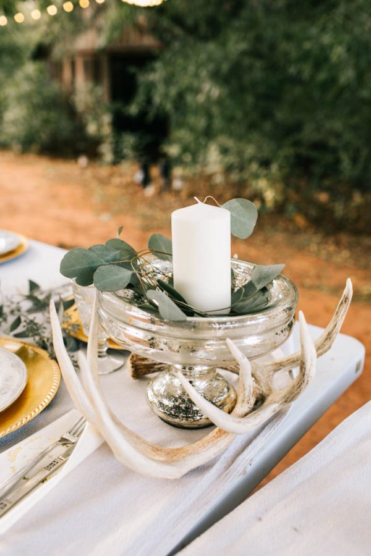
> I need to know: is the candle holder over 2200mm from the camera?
No
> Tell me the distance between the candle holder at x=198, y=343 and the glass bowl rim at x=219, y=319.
Approximately 38mm
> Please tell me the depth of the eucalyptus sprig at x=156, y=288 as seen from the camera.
Approximately 965mm
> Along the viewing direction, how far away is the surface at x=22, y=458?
Approximately 907mm
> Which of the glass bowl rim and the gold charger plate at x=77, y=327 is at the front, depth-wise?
The glass bowl rim
